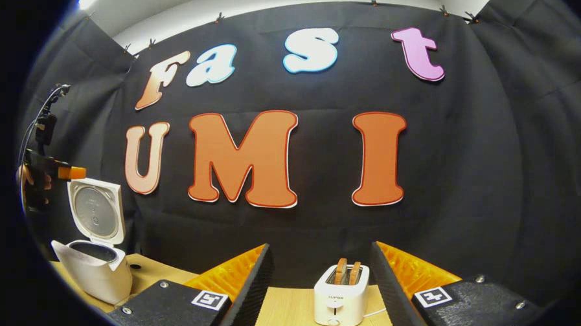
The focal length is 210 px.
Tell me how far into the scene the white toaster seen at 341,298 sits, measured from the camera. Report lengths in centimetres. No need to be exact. 35 centimetres.
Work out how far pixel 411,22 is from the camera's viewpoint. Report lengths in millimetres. 570 millimetres.
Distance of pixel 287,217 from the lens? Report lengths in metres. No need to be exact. 0.58 metres.
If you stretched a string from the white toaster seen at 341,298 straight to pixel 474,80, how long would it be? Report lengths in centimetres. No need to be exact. 92 centimetres.
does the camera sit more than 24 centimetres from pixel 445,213 Yes.
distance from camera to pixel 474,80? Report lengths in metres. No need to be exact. 0.49 metres.
